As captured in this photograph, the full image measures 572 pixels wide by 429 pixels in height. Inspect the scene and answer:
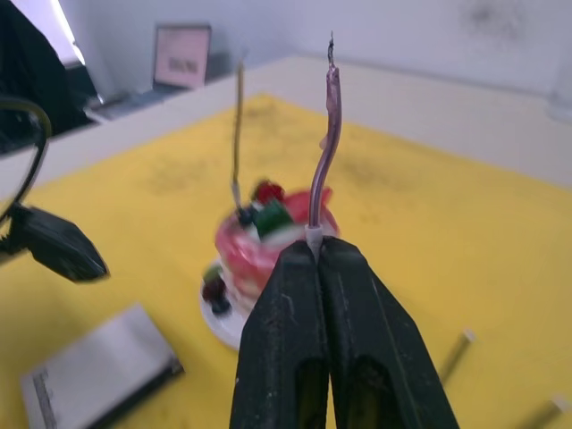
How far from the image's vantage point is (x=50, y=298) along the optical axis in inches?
11.34

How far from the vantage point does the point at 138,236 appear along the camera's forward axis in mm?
342

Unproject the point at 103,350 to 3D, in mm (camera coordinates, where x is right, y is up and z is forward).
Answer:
(-126, -96, 236)

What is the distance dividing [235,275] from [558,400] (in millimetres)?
194

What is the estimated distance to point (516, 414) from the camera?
0.183 m

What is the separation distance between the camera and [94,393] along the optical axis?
0.696ft

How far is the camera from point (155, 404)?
21.0 cm

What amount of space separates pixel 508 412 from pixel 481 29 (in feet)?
1.901

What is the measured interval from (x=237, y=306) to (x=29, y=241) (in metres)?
0.126

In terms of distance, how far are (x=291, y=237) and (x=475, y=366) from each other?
0.444 feet

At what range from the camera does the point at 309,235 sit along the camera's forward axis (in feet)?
0.298

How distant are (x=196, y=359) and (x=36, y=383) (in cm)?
10.4

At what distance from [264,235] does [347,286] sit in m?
0.138

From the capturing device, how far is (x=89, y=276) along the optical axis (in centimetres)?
15.9

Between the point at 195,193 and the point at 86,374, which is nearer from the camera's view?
the point at 86,374

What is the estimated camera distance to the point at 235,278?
221 millimetres

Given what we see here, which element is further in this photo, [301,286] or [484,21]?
[484,21]

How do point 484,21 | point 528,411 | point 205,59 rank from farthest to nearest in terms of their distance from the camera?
point 205,59 > point 484,21 > point 528,411

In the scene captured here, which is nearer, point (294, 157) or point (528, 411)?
point (528, 411)

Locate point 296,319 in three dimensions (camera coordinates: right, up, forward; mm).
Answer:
(2, -20, 65)

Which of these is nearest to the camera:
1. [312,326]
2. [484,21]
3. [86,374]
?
[312,326]

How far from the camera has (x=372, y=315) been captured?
65 mm

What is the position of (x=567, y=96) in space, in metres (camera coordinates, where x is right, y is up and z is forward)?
(0.370, 0.153, 0.448)
